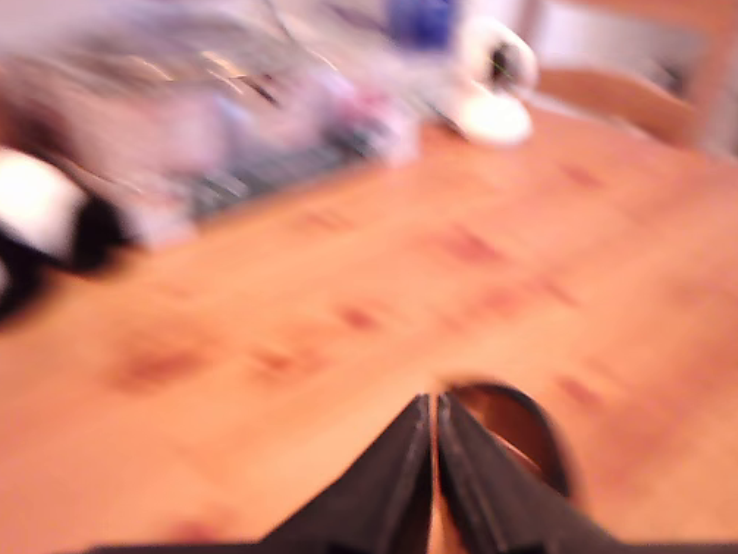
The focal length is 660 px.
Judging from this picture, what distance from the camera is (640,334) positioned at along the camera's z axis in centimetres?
44.1

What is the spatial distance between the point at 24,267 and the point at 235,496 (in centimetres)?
25.3

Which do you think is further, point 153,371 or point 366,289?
point 366,289

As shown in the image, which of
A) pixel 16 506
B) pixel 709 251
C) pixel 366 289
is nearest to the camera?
pixel 16 506

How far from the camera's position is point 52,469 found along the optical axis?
13.80 inches

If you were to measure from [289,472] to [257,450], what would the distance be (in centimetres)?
2.4

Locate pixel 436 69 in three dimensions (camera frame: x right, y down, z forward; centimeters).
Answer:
(7.9, -24.2, 76.9)

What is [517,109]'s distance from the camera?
2.430 feet

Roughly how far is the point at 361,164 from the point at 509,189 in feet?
0.49

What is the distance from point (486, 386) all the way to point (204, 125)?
0.32 metres

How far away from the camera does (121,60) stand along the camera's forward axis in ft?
1.83

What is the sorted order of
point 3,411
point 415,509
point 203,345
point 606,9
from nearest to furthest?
point 415,509
point 3,411
point 203,345
point 606,9

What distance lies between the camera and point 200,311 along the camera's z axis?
469 mm

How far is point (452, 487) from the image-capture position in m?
0.10

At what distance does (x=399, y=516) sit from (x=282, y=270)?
43.4 cm

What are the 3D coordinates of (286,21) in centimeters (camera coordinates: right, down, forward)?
(-8.9, -27.8, 72.6)

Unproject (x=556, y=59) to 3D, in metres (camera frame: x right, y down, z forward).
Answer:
(0.284, -0.330, 0.989)

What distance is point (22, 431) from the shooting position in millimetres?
374

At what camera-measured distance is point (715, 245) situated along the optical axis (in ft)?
1.79

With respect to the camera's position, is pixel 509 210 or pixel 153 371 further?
pixel 509 210

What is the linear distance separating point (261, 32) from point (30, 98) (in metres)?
0.22

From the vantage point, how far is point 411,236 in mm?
562
